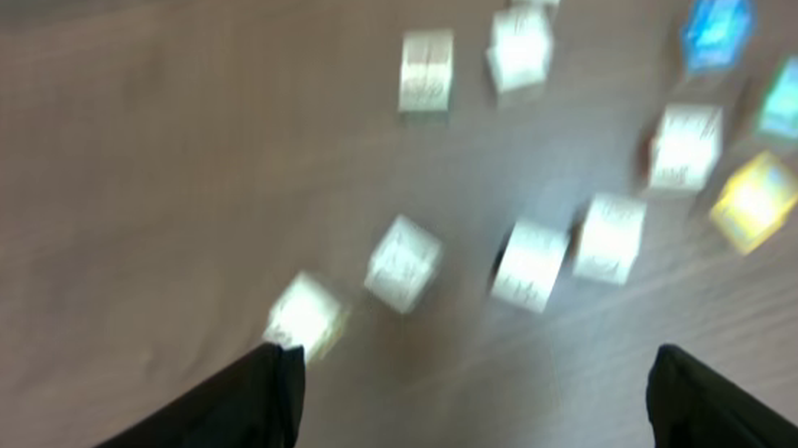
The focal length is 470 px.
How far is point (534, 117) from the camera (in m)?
0.301
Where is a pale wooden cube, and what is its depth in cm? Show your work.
Position in the image: (409, 249)
Opposite edges: (377, 249), (428, 282)
Size in the image = sqrt((428 - 377)^2 + (282 - 249)^2) = 61 px
Real size: about 3.4 cm
Depth = focal length * real size / size in the image = 470 * 3.4 / 61 = 26.2 cm
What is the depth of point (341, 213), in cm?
29.9
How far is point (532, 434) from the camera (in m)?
0.269
